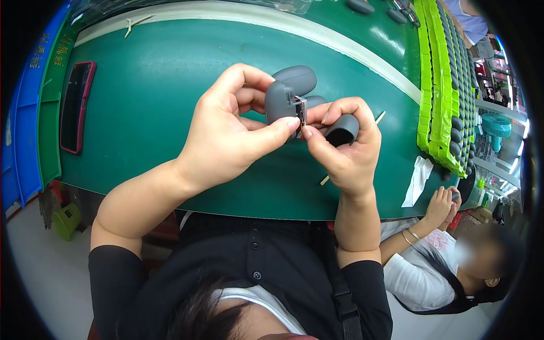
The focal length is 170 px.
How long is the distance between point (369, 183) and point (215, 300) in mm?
213

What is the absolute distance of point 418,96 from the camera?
26.5 centimetres

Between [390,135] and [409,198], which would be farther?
[409,198]

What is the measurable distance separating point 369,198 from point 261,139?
6.51 inches

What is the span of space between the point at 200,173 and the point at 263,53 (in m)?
0.19

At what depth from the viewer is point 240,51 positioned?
19.2 cm

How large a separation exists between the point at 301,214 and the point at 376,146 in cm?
17.4

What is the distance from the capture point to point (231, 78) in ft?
0.40

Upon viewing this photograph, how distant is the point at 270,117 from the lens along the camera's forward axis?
152 millimetres

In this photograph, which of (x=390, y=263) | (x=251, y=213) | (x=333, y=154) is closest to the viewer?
(x=333, y=154)

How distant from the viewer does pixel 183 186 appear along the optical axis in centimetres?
14.5

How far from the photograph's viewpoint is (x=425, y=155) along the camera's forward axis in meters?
0.31

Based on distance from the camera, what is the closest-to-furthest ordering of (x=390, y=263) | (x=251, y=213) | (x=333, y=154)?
(x=333, y=154)
(x=251, y=213)
(x=390, y=263)

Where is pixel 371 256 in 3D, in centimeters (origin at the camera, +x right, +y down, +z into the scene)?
(19.1, 14.7, 25.3)

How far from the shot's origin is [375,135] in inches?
5.56

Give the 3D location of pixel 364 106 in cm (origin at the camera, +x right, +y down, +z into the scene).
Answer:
(8.9, -6.3, 13.2)

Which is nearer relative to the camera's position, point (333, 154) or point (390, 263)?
point (333, 154)

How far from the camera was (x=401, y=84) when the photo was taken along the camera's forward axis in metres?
0.25

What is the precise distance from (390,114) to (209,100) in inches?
13.19

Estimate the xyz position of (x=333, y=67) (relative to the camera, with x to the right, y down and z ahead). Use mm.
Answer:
(105, -173, 222)

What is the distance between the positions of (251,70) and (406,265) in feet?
1.73

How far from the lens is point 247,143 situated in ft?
0.44
